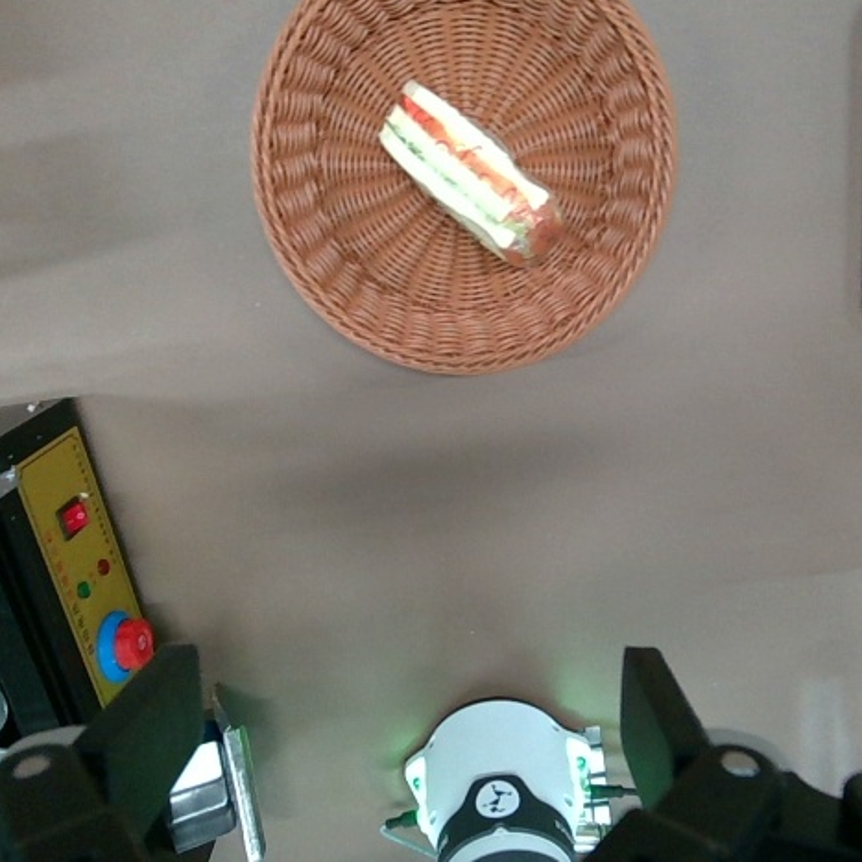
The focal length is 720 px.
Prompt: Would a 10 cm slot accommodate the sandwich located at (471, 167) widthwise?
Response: Yes

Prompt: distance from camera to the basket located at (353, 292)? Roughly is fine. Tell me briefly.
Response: Looking through the camera, the basket located at (353, 292) is about 55 cm away.

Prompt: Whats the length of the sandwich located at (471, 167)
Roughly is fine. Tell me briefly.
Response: The longest visible dimension of the sandwich located at (471, 167) is 14 cm.

